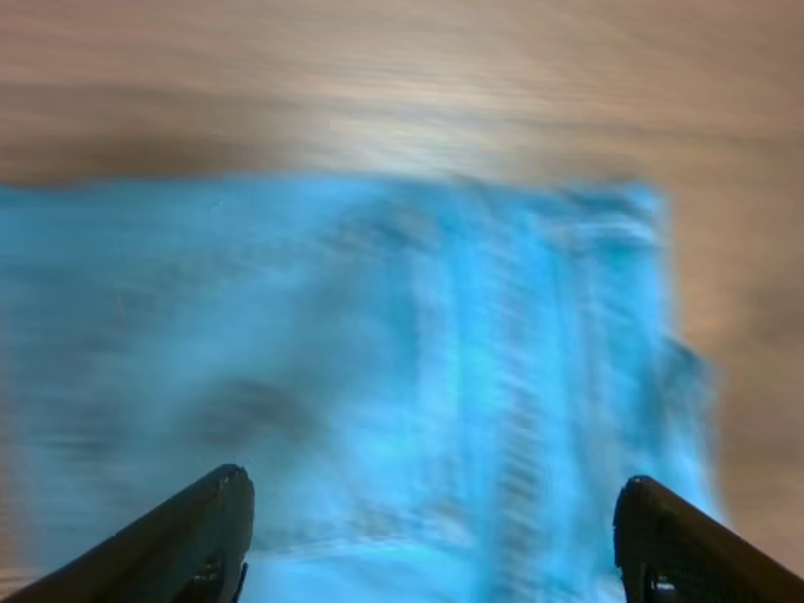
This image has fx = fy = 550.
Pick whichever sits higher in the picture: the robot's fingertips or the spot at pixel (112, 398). the spot at pixel (112, 398)
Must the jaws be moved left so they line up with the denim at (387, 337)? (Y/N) Y
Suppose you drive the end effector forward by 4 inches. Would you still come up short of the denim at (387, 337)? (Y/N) Y
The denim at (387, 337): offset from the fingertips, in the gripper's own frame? left by 1.0 inches, down by 2.5 inches and forward by 6.6 inches
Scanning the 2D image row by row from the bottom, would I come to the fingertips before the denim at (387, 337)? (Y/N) Y
